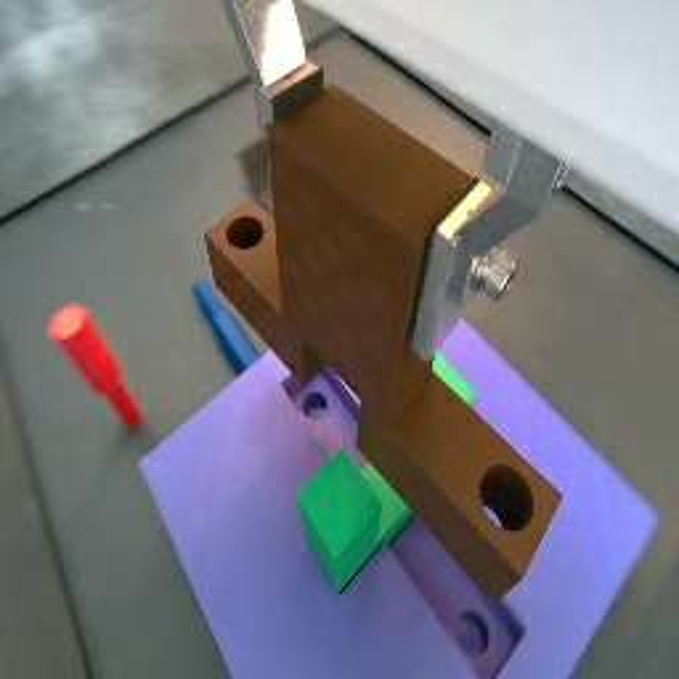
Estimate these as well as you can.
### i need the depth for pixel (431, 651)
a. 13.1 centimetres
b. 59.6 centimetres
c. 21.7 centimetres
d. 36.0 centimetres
c. 21.7 centimetres

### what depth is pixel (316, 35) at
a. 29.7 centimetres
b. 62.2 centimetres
b. 62.2 centimetres

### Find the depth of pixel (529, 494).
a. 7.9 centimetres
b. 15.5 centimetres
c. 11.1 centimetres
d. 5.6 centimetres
b. 15.5 centimetres

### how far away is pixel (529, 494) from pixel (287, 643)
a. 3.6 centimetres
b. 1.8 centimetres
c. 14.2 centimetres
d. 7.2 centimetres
c. 14.2 centimetres

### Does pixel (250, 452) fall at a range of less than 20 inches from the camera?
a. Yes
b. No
a. Yes

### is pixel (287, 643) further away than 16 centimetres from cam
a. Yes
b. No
a. Yes

